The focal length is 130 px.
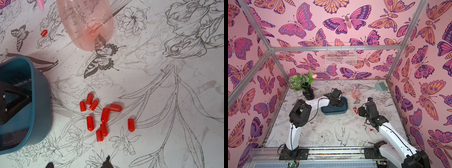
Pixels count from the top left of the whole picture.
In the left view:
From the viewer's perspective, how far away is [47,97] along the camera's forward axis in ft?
0.751

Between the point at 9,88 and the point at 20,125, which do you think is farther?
the point at 20,125

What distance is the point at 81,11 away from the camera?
19.6 centimetres

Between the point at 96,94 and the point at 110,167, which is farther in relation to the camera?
the point at 96,94

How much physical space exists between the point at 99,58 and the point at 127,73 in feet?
0.201

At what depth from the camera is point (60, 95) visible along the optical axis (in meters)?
0.254

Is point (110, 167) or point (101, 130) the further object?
point (101, 130)

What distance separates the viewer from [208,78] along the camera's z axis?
0.720 feet

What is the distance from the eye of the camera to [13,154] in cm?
23.1

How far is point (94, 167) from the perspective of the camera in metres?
0.202

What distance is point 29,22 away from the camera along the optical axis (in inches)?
13.71

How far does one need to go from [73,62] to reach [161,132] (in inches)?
7.63

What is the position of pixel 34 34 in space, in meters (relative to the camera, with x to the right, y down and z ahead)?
(-0.206, -0.125, 0.328)

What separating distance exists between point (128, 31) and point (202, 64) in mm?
121

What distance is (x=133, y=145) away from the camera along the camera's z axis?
205mm

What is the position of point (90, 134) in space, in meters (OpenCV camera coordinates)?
(-0.036, 0.080, 0.220)

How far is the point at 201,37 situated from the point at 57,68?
0.249 metres
